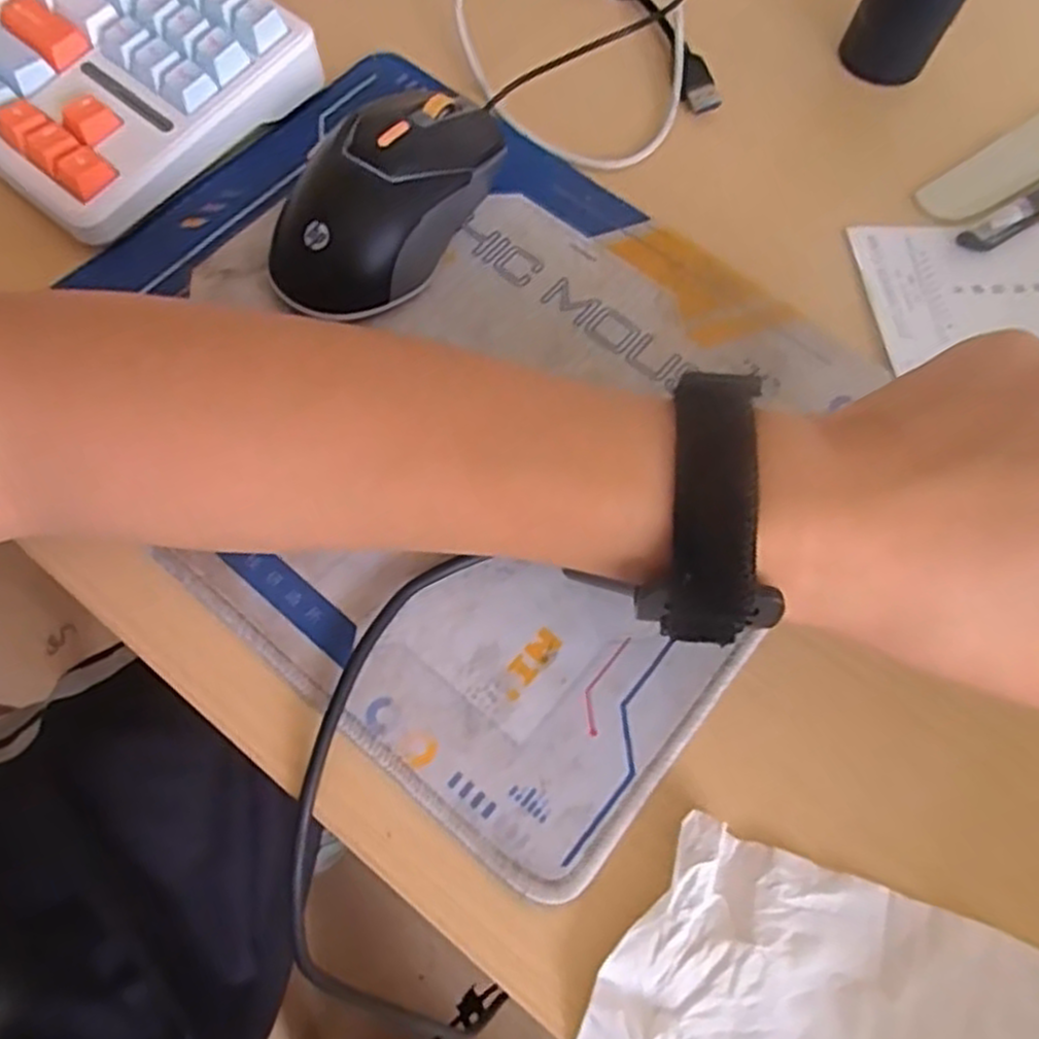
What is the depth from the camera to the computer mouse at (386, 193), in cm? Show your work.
Edges: (455, 95), (308, 316)
Real size across the view ≈ 10.7 cm
Apparent size = √((455 − 308)² + (316 − 95)²) = 265 px
Focal length ≈ 780 px
Depth = focal length × real size ÷ apparent size = 780 × 10.7 ÷ 265 = 31.5 cm
